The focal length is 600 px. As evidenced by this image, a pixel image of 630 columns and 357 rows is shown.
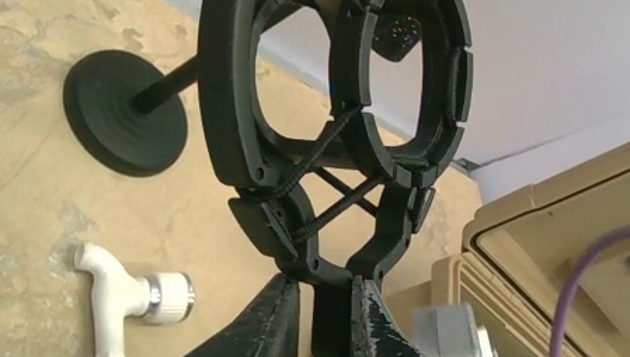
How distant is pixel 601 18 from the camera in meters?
0.725

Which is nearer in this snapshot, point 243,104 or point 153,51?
point 243,104

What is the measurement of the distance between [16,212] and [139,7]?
0.244m

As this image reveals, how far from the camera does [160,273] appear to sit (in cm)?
45.4

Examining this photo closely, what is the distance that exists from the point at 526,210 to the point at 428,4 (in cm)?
36.3

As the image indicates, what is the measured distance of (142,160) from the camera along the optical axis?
1.634 feet

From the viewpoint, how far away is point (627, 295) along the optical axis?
23.12 inches

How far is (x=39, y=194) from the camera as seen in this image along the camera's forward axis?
43.5 cm

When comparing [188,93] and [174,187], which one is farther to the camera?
[188,93]

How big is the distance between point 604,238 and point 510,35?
306mm

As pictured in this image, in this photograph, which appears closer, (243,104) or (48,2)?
(243,104)

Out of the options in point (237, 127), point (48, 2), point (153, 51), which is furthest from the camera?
point (153, 51)

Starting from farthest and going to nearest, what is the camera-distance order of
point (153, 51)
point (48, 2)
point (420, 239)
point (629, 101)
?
1. point (629, 101)
2. point (420, 239)
3. point (153, 51)
4. point (48, 2)

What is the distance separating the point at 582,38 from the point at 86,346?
0.675 metres

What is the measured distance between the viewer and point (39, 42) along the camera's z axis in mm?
480

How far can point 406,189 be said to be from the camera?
0.151m

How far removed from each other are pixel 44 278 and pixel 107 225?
65mm

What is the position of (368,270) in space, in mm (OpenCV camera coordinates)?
(13, 23, 149)

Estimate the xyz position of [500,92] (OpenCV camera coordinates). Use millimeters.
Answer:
(271, -126, 864)

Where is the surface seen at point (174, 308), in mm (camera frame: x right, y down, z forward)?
(-102, 95, 446)

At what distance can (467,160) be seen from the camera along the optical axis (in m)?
1.073

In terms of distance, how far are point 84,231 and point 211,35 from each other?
0.374m

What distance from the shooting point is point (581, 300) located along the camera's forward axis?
613 mm
